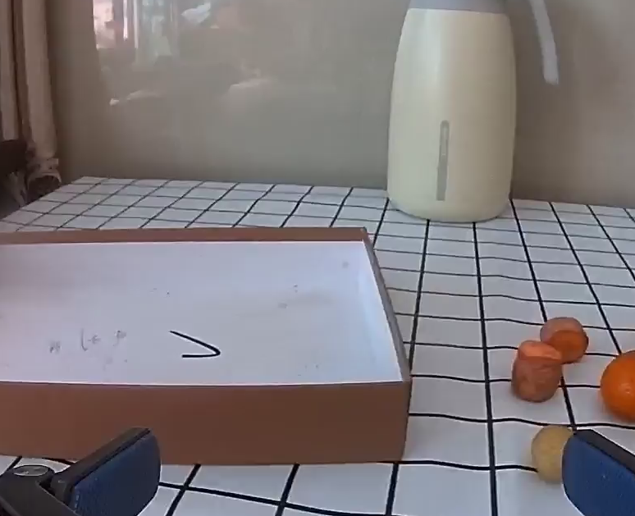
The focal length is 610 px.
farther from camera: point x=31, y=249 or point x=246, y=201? Point x=246, y=201
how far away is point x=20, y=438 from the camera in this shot 27.7 centimeters
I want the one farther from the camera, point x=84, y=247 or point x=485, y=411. Point x=84, y=247
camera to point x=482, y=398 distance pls 33.5 centimeters
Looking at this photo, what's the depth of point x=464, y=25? 55.2 centimeters
